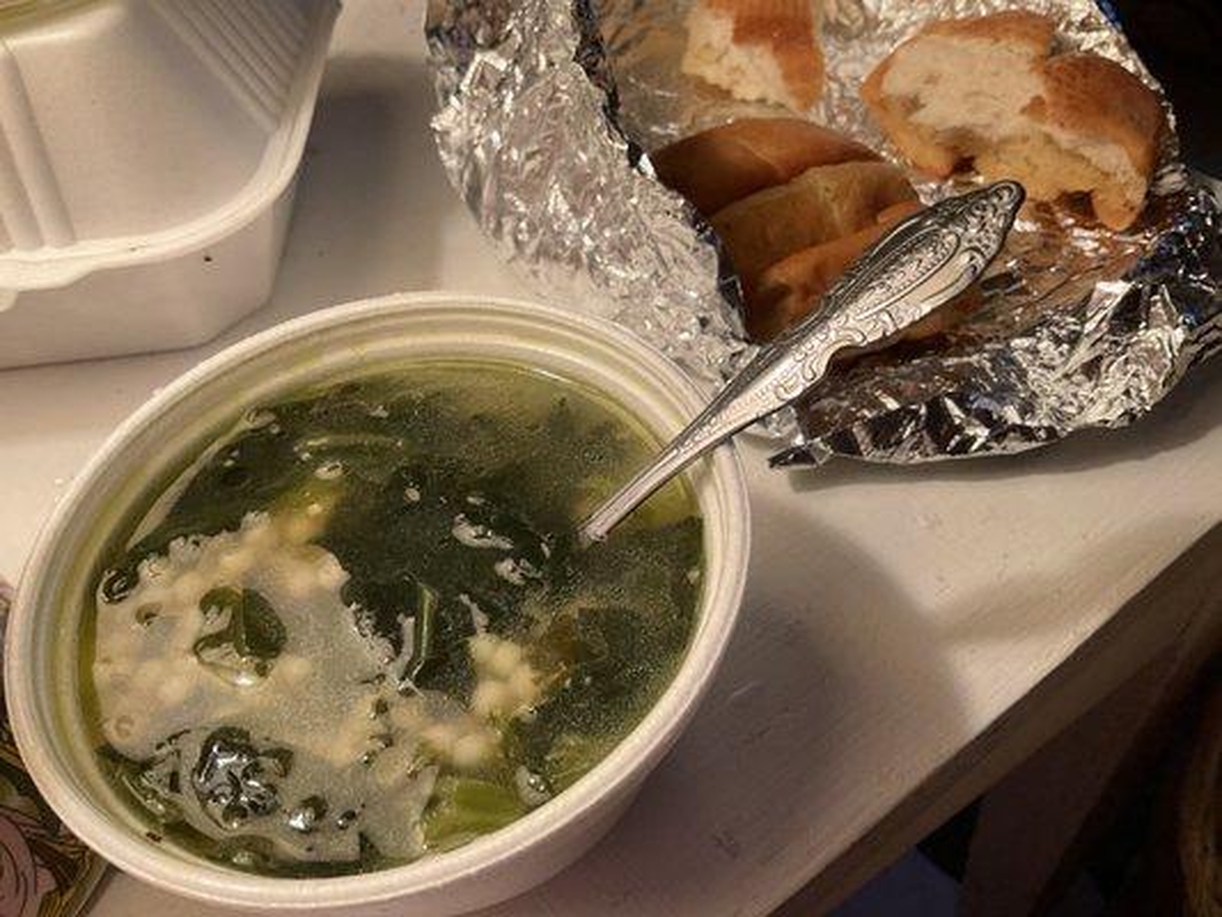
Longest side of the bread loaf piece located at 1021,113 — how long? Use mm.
67

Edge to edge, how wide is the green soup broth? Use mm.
107

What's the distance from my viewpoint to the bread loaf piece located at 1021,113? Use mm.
492

